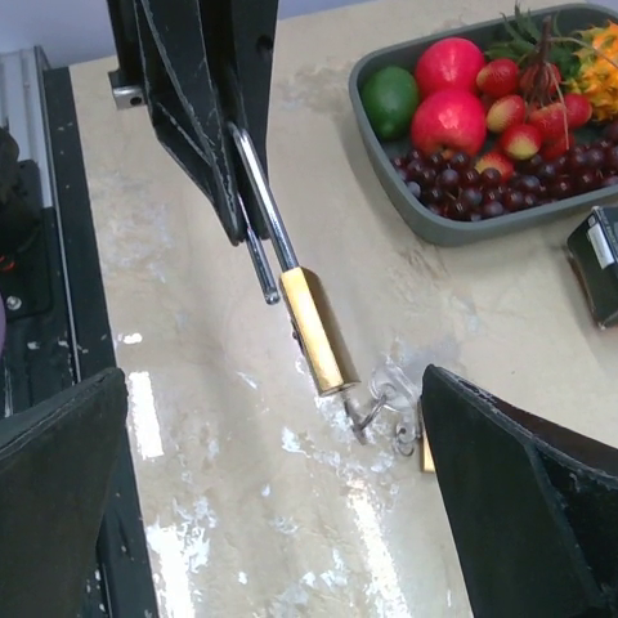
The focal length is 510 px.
To be level with the fruit tray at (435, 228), the gripper must still advance 29.3 centimetres.
To be in line with the fruit tray, the fingertips should slide 15.2 centimetres to the right.
